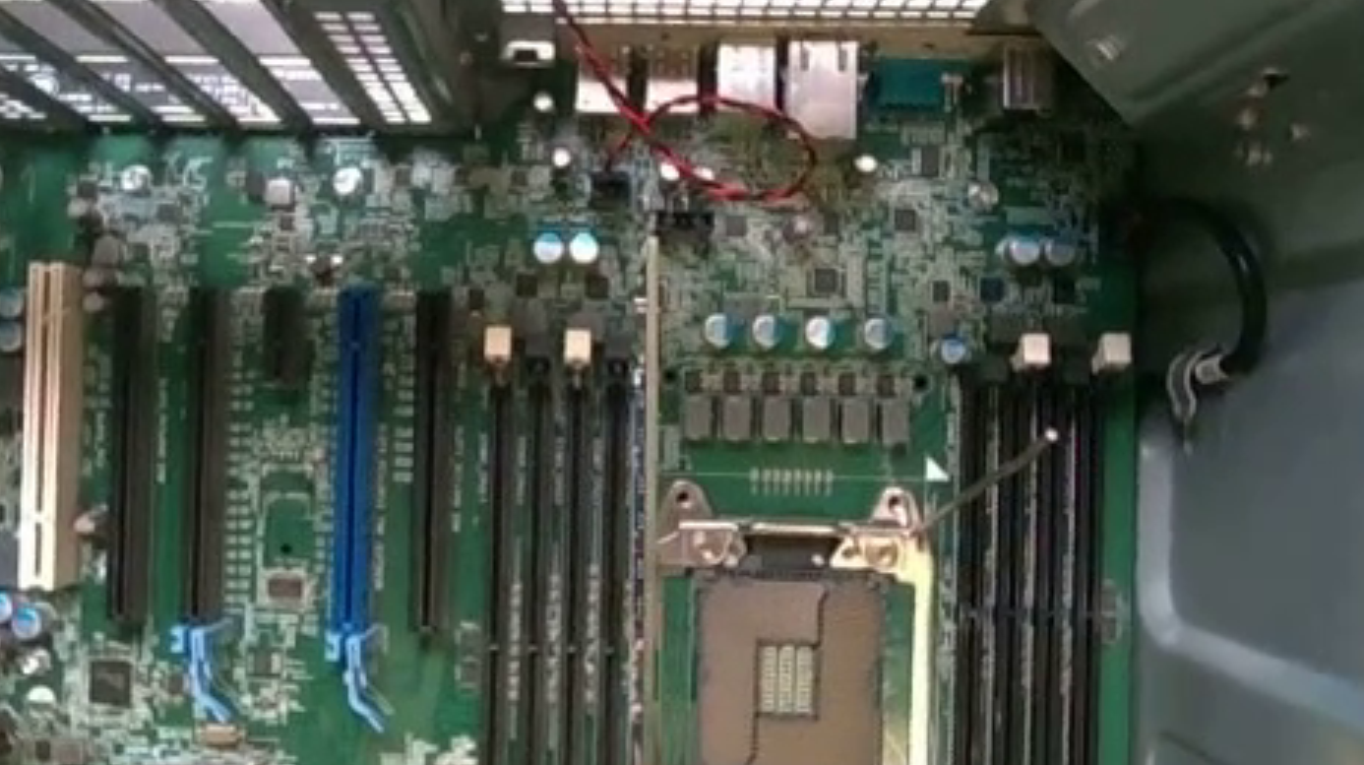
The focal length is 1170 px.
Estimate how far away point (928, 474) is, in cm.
31.0
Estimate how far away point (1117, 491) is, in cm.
30.7
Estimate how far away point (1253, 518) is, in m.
0.262
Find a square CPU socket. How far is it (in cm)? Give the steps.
Pixel: (786, 648)
Edges: (698, 683), (878, 683)
Size in pixels = 878 - 698 = 180 px
True size ≈ 4.8 cm
Distance = focal length × true size / size in pixels = 1170 × 4.8 / 180 = 31.2 cm
